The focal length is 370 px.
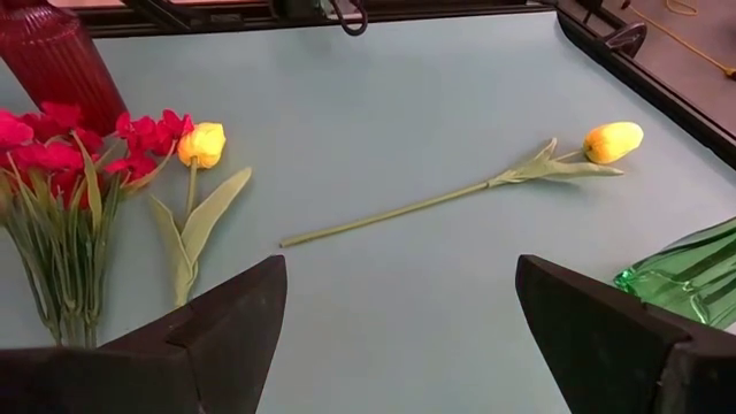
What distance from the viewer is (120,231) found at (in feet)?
0.863

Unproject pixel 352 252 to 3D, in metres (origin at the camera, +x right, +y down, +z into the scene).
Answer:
(-0.016, 0.033, 0.267)

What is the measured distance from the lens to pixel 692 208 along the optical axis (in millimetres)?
318

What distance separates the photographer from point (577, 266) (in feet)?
0.895

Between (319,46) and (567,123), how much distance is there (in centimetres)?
29.4

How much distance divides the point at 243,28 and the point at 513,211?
0.384m

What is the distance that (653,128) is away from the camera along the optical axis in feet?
1.284

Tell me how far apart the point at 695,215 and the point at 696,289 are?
12.0 cm

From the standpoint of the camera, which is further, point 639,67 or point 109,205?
point 639,67

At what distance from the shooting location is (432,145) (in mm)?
347

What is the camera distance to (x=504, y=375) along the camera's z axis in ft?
0.719

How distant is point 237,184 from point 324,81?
0.177 m

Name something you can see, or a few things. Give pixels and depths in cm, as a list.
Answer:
- yellow tulip [202,143]: 29.0 cm
- red vase [46,53]: 26.8 cm

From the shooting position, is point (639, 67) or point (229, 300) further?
point (639, 67)

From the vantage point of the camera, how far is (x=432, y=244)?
27.6 centimetres

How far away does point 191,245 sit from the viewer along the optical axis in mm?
246

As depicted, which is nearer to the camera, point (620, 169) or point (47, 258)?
point (47, 258)

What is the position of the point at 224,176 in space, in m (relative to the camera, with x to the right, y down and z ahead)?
(-0.122, -0.024, 0.304)
